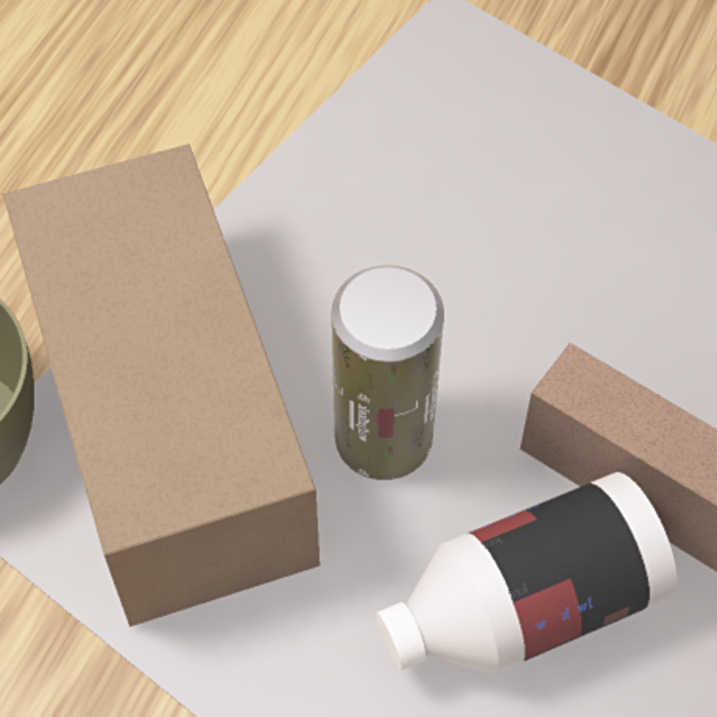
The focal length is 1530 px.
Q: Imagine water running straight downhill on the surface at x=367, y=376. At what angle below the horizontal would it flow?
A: ~90 deg
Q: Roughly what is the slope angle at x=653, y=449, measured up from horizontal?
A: ~0 deg
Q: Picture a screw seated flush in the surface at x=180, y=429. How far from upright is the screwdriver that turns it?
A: ~0 deg
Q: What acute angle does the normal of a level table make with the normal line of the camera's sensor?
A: ~30 deg
